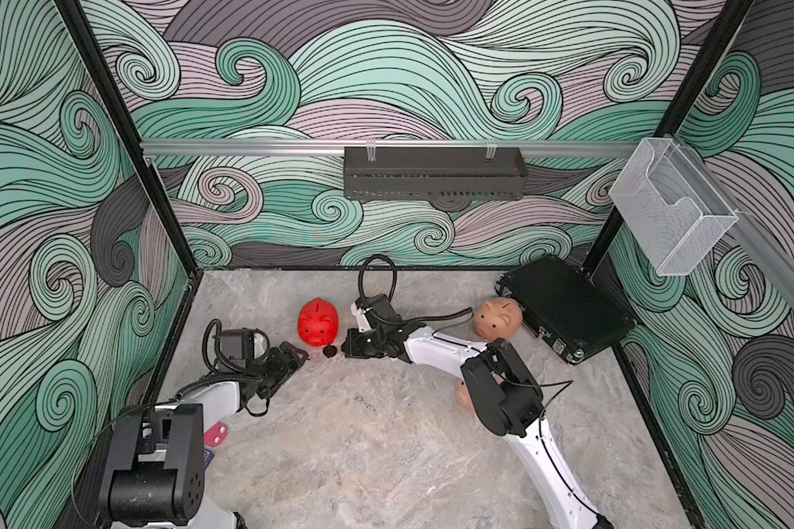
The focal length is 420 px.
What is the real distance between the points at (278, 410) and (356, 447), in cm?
20.0
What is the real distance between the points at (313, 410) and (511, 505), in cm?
45.4
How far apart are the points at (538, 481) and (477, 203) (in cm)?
71.8
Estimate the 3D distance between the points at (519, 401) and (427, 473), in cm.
31.8
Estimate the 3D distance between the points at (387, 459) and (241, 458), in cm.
30.7
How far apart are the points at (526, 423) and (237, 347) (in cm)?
50.4
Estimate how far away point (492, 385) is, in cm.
63.0
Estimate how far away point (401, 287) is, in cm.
119.4
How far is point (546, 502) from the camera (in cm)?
66.3
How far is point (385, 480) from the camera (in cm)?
84.9
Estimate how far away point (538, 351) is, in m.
1.056
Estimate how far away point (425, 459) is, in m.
0.878
